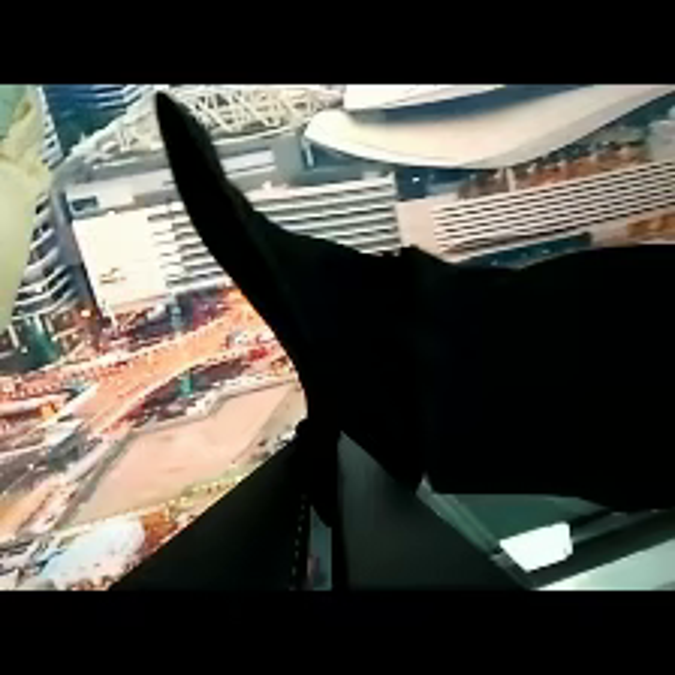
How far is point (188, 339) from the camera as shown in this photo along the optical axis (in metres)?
0.382

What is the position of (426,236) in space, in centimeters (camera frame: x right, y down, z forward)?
(6.2, -6.2, 40.0)

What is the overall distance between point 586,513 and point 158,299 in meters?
0.323

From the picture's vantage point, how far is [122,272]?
1.193ft

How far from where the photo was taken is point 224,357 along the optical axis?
39.0 centimetres

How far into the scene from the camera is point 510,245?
41.4cm

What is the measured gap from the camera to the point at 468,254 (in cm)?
41.0

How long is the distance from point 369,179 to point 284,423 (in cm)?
14.2

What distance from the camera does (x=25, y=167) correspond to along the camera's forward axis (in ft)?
1.099

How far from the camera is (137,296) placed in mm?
369

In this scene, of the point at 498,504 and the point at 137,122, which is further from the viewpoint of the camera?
the point at 498,504

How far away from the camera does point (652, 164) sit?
1.386ft

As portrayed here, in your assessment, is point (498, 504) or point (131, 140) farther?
point (498, 504)

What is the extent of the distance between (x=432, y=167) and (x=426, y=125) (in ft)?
0.073

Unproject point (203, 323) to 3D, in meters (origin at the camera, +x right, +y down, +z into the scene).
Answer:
(-0.059, -0.013, 0.382)

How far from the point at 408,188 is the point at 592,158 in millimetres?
112

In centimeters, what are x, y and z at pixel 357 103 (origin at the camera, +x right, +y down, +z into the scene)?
(2.2, -12.5, 37.0)

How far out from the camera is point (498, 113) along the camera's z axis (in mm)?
390

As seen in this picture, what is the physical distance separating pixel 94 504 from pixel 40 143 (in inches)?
7.44

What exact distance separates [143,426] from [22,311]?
0.280 feet
